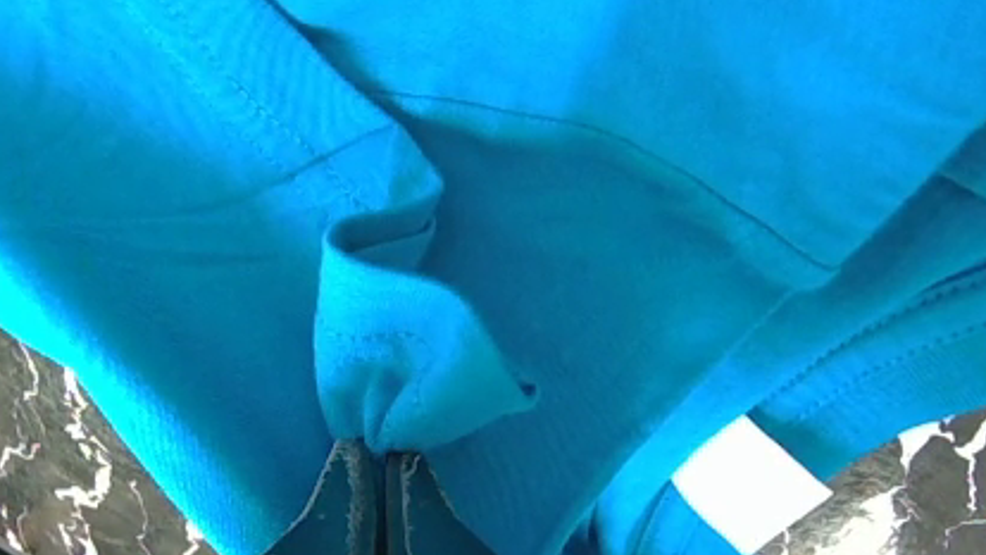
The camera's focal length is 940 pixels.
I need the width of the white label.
approximately 0.024 meters
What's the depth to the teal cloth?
approximately 0.153 meters
